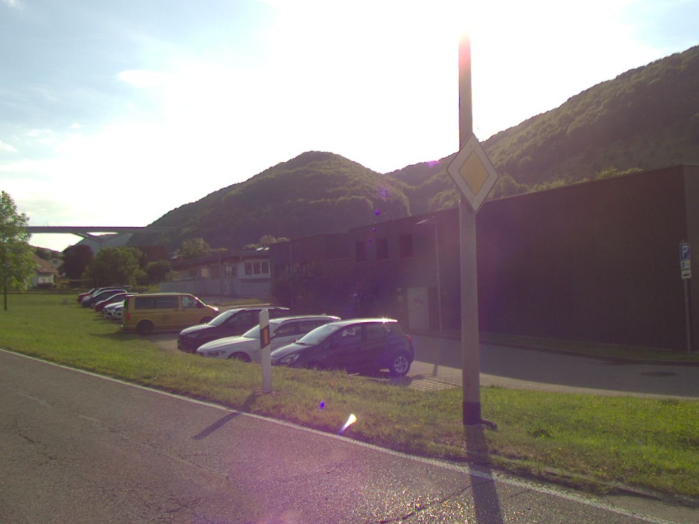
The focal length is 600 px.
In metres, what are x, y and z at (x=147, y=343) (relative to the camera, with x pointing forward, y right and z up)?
(26.61, -8.86, -3.48)

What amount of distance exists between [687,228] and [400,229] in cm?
1607

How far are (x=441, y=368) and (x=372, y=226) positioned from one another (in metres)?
18.9

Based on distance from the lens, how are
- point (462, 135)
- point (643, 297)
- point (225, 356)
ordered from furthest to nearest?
point (643, 297)
point (225, 356)
point (462, 135)

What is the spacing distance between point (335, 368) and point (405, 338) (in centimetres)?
220

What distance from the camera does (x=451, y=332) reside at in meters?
29.0

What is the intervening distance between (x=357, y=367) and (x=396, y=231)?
60.8 feet

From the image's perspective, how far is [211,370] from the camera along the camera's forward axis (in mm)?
12885

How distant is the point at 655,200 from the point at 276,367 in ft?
43.4

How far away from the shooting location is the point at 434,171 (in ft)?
19.9

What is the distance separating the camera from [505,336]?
25.6 metres

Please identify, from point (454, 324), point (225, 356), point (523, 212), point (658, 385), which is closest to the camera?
point (658, 385)

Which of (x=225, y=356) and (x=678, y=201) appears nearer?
(x=225, y=356)

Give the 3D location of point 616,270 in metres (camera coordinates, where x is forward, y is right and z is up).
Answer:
(20.55, 9.19, -0.27)

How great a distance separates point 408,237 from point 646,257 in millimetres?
14449

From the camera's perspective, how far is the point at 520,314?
974 inches

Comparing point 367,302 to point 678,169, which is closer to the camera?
point 678,169

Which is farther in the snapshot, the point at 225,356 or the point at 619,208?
the point at 619,208

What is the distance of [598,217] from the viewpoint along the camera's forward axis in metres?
21.1

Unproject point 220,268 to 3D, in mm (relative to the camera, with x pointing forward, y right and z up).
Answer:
(72662, -15498, -837)

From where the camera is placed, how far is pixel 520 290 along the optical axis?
80.9ft

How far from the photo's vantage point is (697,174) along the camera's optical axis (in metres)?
18.5

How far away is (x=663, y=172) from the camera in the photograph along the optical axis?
18.8 metres
